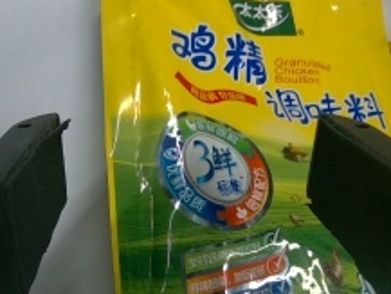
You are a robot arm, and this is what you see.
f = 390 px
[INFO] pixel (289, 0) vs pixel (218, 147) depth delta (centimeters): 6
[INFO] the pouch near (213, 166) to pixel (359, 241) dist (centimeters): 5
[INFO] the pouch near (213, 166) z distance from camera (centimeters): 13
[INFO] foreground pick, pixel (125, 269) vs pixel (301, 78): pixel (125, 269)
